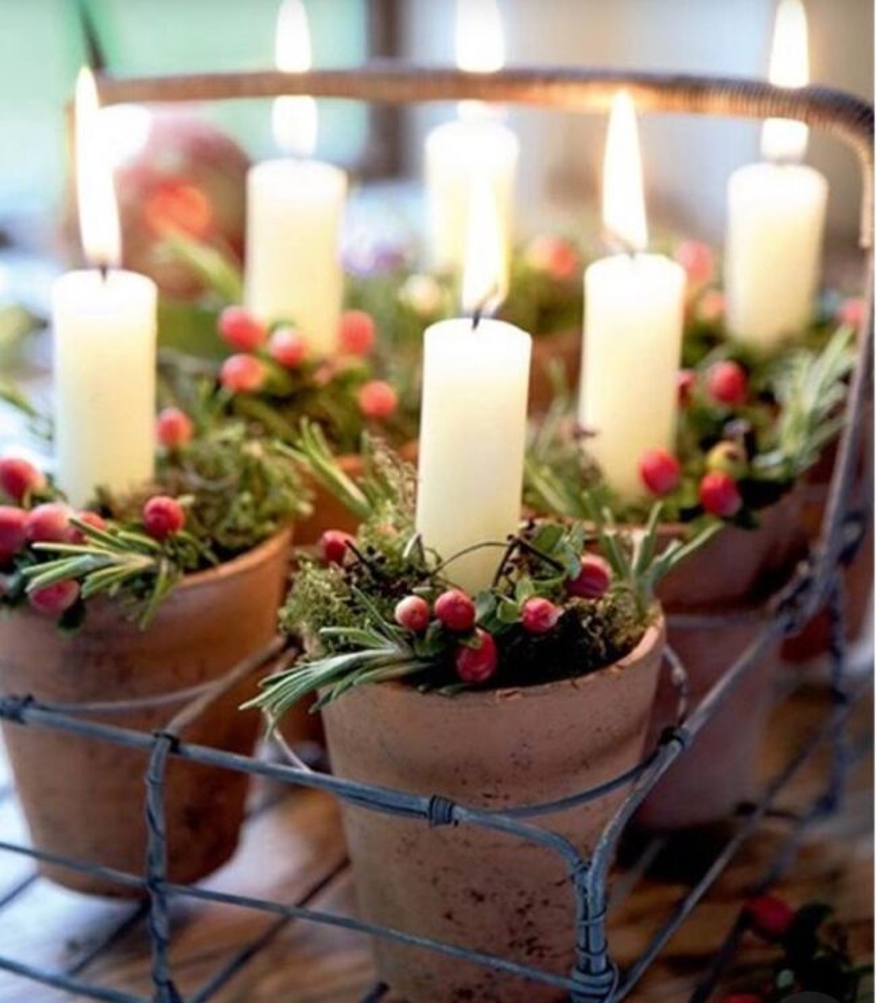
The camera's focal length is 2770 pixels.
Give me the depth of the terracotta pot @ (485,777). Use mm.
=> It's 662 millimeters away.
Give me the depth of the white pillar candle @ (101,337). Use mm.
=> It's 738 millimeters away.
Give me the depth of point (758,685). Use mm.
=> It's 803 millimeters away.
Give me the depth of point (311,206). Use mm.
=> It's 849 millimeters away.
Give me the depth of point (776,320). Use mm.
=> It's 885 millimeters away.
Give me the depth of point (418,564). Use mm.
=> It's 678 millimeters away.
